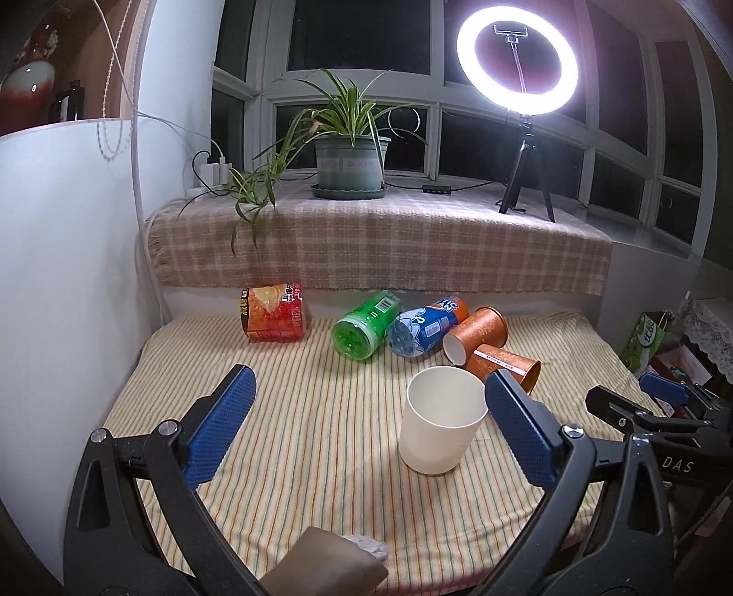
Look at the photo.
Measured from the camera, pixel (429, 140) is one thousand fifty millimetres away.
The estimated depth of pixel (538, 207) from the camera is six hundred twelve millimetres.
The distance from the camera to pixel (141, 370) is three hundred twenty-nine millimetres.
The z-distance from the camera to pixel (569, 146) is one thousand sixty-two millimetres.
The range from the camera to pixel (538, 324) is four hundred eighty-one millimetres.
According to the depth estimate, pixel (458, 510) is one hundred ninety-nine millimetres from the camera.
